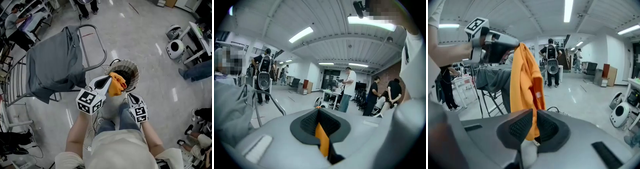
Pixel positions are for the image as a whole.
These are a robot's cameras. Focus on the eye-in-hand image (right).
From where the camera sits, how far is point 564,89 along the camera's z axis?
1871 millimetres

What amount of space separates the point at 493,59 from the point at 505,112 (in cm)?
122.6

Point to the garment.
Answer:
[525,82]

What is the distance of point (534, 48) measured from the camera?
130.64 inches

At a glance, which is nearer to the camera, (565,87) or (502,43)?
(502,43)

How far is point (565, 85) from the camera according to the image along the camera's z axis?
222.3 centimetres

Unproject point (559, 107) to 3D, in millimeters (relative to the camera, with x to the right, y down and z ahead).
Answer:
(524, 486, 1127)

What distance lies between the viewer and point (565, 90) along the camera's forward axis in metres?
1.758

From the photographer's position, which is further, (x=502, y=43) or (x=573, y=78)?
(x=573, y=78)

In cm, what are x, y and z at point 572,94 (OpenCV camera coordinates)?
(113.0, 30.8, 150.3)

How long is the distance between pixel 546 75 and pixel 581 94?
5.460ft

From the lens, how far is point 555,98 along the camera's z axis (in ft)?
4.715

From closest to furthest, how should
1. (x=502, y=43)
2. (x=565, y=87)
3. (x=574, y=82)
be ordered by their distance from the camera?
(x=502, y=43) → (x=565, y=87) → (x=574, y=82)

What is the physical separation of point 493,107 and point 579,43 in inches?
239.75

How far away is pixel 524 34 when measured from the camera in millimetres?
3035

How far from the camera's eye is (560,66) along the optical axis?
7.417 ft

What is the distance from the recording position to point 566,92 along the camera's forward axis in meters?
1.650

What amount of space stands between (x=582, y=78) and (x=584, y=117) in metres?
2.973
